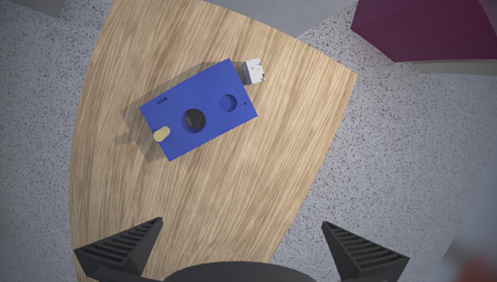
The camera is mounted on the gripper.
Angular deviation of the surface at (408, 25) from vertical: 0°
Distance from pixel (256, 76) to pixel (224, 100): 7 cm
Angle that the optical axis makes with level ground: 75°
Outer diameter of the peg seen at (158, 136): 2 cm
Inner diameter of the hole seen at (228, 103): 3 cm
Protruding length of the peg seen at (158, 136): 4 cm
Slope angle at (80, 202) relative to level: 0°
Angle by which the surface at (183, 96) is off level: 0°
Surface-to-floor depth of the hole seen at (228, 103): 1 cm
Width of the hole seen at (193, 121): 4 cm
